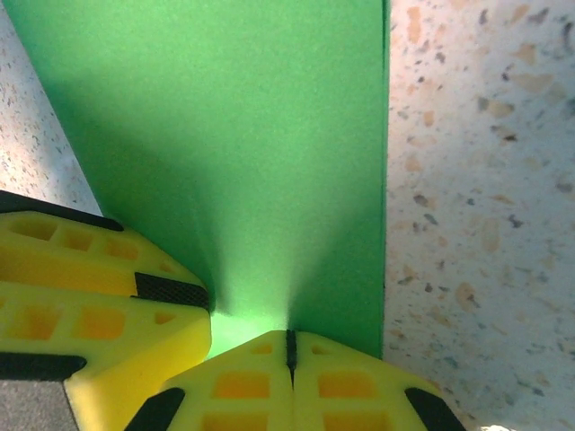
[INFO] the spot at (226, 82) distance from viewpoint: 7.6 cm
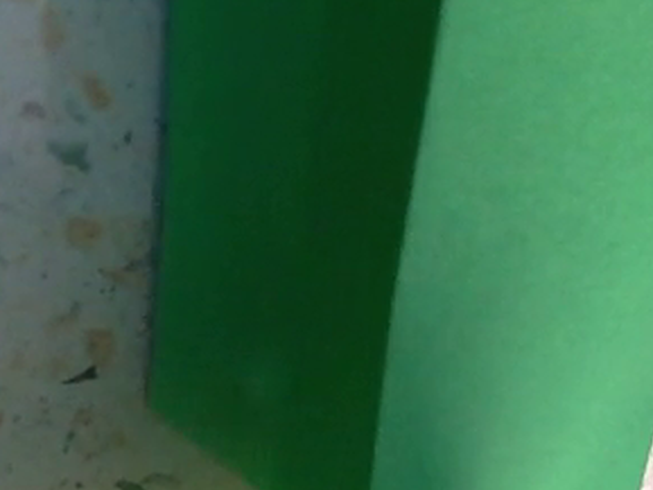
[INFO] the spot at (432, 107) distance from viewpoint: 6.6 cm
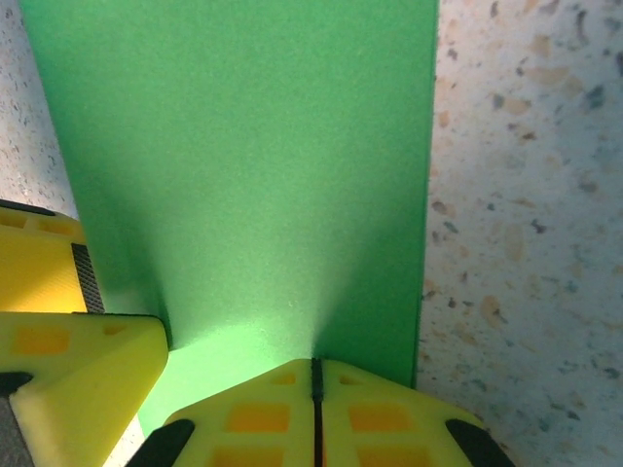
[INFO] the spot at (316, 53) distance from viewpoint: 6.6 cm
